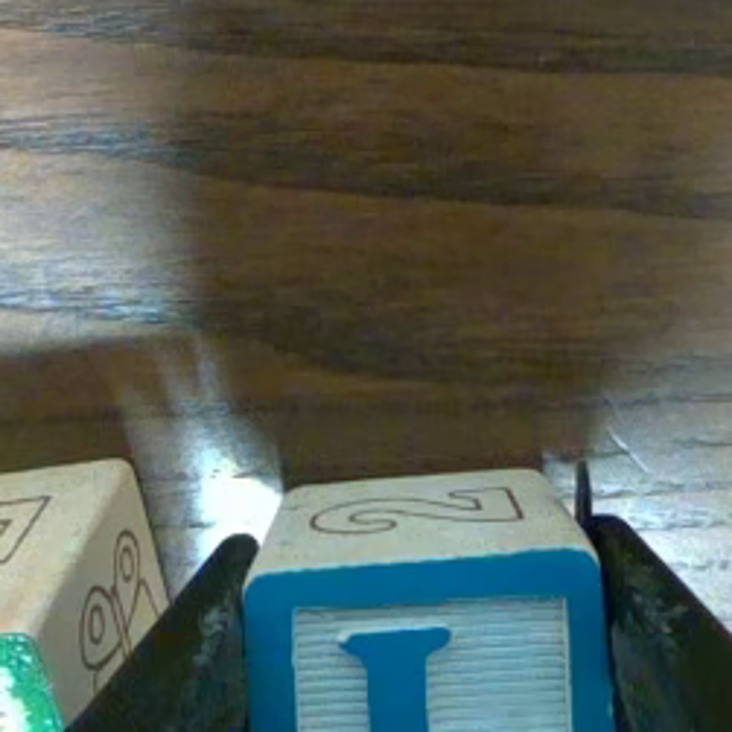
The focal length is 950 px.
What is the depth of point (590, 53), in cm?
9.5
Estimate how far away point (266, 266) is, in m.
0.101
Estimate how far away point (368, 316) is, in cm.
10.2
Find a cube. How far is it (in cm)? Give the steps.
Location: (424, 581)
Opposite edges: (249, 651), (604, 629)
Size in pixels = √((604 - 249)² + (651 - 629)²) = 356 px
Actual size ≈ 3.0 cm
Depth = focal length · actual size / size in pixels = 950 · 3.0 / 356 = 8.0 cm
